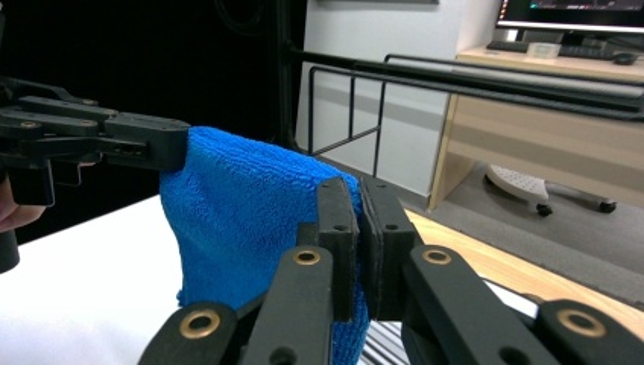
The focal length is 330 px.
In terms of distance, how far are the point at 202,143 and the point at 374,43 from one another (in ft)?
4.819

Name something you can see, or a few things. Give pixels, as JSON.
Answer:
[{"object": "wire rack", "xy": [357, 114]}]

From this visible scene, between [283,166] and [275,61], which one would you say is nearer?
[283,166]

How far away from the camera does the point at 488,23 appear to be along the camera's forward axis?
4.763ft

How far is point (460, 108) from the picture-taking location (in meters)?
1.385

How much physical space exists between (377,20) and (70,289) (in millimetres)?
1440

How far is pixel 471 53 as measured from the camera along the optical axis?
4.197 ft

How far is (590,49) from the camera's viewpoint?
50.05 inches

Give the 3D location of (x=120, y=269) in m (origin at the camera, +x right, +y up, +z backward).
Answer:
(-0.257, -0.112, -0.420)

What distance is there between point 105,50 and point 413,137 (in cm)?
127.2

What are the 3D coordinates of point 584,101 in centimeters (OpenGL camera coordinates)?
(66.1, 20.4, -82.4)

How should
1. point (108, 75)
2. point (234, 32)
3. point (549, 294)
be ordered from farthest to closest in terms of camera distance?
point (234, 32) → point (108, 75) → point (549, 294)

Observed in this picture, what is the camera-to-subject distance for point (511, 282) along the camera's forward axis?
43.7 centimetres

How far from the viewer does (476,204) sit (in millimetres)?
1685

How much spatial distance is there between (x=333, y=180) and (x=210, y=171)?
0.083 meters

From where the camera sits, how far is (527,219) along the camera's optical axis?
1.571 metres

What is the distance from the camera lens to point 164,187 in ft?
0.638

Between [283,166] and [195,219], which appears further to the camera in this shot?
[195,219]
